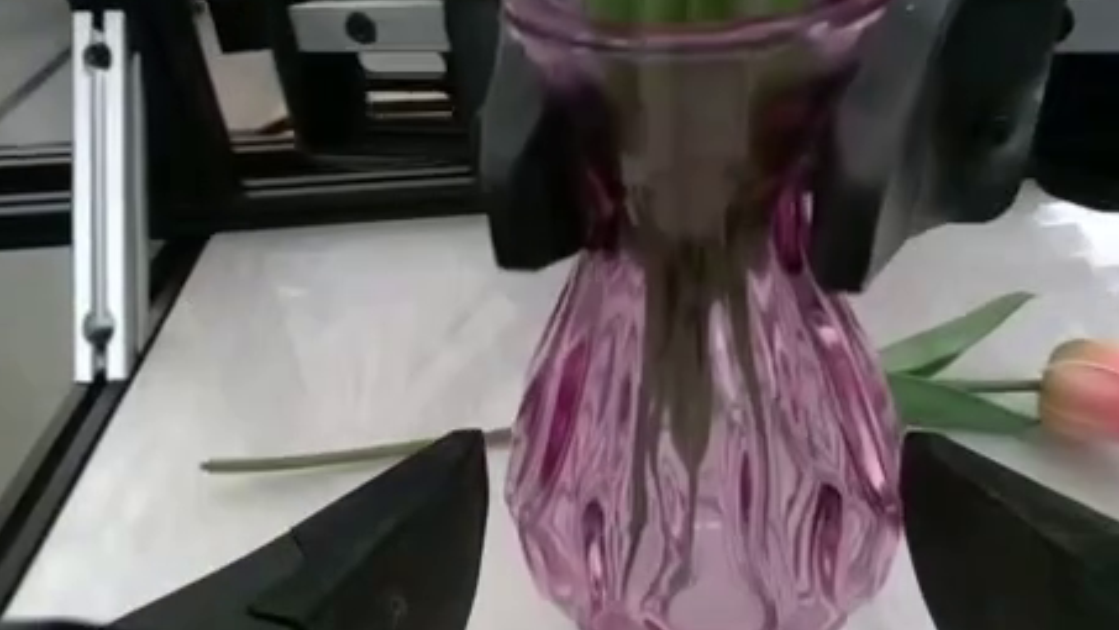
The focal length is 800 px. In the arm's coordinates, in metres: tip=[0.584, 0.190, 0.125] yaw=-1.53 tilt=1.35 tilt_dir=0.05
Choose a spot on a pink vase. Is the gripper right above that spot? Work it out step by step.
Pink vase: at (700, 401)
Where the gripper would land: (696, 467)
Offset right in the image ≈ 0.000 m
Offset up in the image ≈ -0.011 m (measured parallel to the ground, though from here the point appears above the landing spot)
Image right, in the arm's axes = (cos(yaw), sin(yaw)) = (cos(-1.53), sin(-1.53)) = (0.041, -0.999)
Image up, in the arm's axes = (-sin(yaw), cos(yaw)) = (0.999, 0.041)
Move = offset right × image right + offset up × image up = 0.000 × (0.041, -0.999) + (-0.011) × (0.999, 0.041) = (-0.011, 0.000) m
Target = tip + move = (0.584, 0.190) + (-0.011, 0.000) = (0.573, 0.190) m
Length of the move = √((-0.011)² + 0.000²) = 0.011 m
Lined up (within 0.02 m)? 0.011 < 0.02, so yes
